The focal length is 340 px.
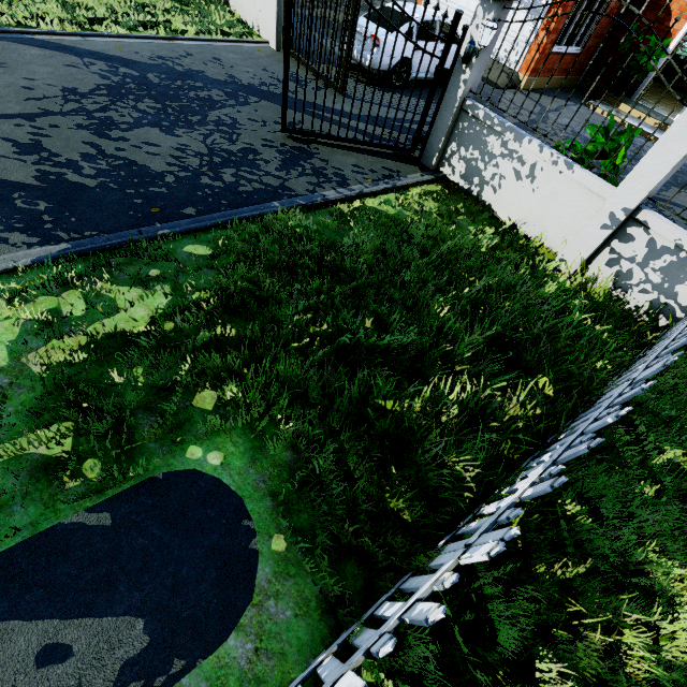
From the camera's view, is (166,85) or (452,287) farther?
(166,85)

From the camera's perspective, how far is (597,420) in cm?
279

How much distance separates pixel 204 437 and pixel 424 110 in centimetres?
666

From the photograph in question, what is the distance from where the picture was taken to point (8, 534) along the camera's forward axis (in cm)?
229

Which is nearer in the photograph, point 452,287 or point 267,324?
point 267,324

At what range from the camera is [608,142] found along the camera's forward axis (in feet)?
16.1

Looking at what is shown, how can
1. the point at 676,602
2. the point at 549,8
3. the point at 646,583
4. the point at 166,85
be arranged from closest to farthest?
1. the point at 676,602
2. the point at 646,583
3. the point at 166,85
4. the point at 549,8

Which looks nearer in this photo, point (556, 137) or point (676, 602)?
point (676, 602)

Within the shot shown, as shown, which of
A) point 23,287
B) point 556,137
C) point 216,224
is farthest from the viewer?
point 556,137

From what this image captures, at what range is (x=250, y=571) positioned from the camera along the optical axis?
244 cm

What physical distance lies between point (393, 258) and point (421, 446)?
8.93ft

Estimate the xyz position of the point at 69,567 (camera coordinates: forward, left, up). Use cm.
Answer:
(225, 180, -147)

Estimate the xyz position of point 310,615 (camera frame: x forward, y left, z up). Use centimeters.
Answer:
(236, 22, -187)

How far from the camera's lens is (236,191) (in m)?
5.18

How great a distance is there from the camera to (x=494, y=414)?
10.8 feet

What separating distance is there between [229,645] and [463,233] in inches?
226

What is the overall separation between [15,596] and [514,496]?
322 centimetres

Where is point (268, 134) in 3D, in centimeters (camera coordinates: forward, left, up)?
(641, 139, 389)

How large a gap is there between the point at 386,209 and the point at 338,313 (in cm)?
263

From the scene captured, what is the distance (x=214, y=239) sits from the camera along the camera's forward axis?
443 centimetres

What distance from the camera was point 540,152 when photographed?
529 cm

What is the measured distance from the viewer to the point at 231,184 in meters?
5.26

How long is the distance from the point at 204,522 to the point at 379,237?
4278mm
